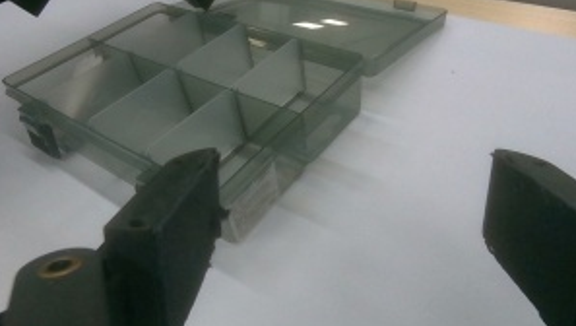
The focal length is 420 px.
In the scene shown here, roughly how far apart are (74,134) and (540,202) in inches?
9.50

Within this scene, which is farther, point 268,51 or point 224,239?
point 268,51

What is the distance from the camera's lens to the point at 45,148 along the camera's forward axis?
27.4 centimetres

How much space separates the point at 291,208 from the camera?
0.227m

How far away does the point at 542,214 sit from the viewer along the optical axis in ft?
0.254

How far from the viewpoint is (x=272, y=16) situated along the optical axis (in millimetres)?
388

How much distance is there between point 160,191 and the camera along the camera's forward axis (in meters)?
0.081

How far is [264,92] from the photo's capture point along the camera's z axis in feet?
0.869

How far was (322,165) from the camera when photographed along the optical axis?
247 millimetres

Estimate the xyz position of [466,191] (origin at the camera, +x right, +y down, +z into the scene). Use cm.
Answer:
(9.6, 1.5, 22.1)

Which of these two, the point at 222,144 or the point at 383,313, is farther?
the point at 222,144

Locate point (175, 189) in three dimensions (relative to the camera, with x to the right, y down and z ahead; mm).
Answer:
(-21, 5, 81)

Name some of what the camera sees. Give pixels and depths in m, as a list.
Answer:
- box [187,90]: 0.271 m

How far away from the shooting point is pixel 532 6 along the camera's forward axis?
39.8 centimetres

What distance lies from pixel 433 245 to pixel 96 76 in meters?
0.228

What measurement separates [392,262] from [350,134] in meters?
0.094

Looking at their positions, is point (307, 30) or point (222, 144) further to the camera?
point (307, 30)

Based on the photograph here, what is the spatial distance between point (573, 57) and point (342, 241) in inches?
9.23
